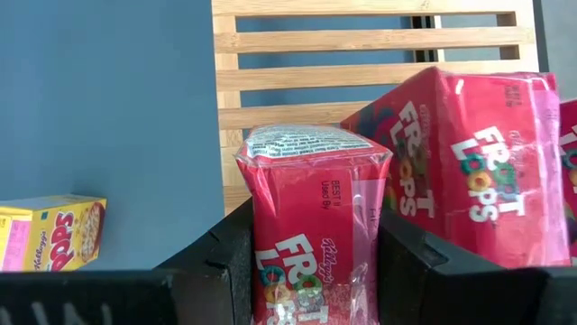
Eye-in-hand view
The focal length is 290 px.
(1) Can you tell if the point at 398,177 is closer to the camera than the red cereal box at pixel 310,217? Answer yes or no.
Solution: no
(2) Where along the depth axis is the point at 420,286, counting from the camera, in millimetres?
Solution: The point at 420,286 sits 61 mm from the camera.
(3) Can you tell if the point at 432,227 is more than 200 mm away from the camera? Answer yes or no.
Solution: no
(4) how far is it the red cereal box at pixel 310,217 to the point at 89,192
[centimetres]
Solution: As the crow flies, the red cereal box at pixel 310,217 to the point at 89,192 is 36.4 cm.
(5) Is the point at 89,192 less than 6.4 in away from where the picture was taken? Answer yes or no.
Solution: no
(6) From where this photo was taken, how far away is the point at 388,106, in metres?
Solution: The point at 388,106 sits 0.127 m from the camera.
